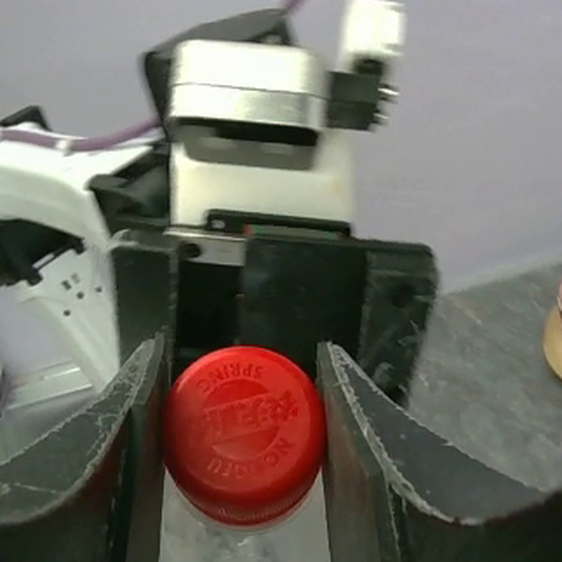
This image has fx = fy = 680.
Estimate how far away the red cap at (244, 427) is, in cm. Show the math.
Physical span ≈ 3.3 cm
Endpoints: (244, 347), (244, 524)
Span in pixels = 524 - 347 = 177 px
Depth = focal length × physical span / span in pixels = 680 × 3.3 / 177 = 12.7 cm
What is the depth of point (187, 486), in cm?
12.4
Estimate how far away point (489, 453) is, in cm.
70.6
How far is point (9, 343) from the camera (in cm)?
90.5
